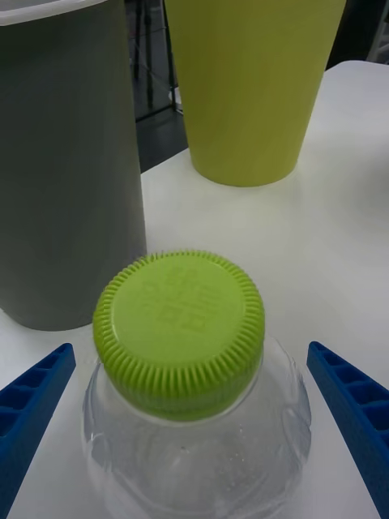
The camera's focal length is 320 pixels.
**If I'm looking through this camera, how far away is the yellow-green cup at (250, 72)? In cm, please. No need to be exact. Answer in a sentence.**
The distance from the camera to the yellow-green cup at (250, 72) is 32 centimeters.

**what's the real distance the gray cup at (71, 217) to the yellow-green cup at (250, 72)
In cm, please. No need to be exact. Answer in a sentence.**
The segment joining the gray cup at (71, 217) and the yellow-green cup at (250, 72) has a length of 24 centimeters.

